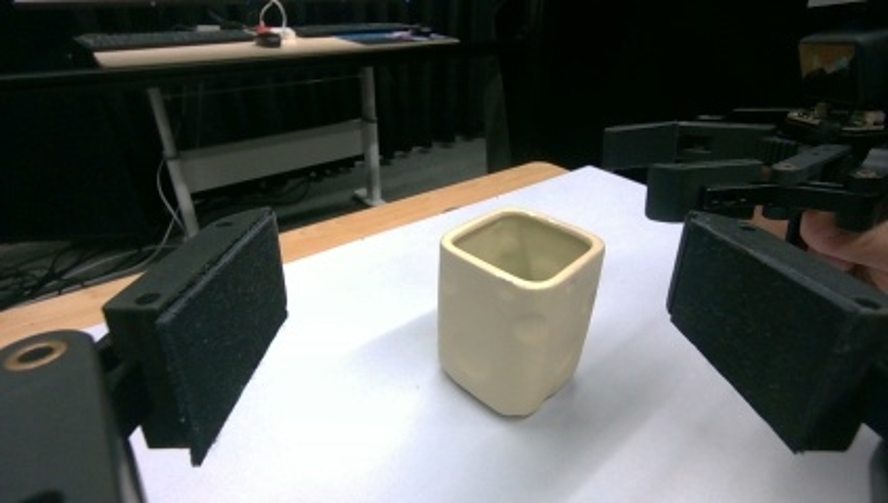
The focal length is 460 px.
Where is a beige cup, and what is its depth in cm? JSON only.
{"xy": [530, 313], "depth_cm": 24.4}
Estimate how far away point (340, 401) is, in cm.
30.7
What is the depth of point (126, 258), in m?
1.706
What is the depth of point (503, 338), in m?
0.259
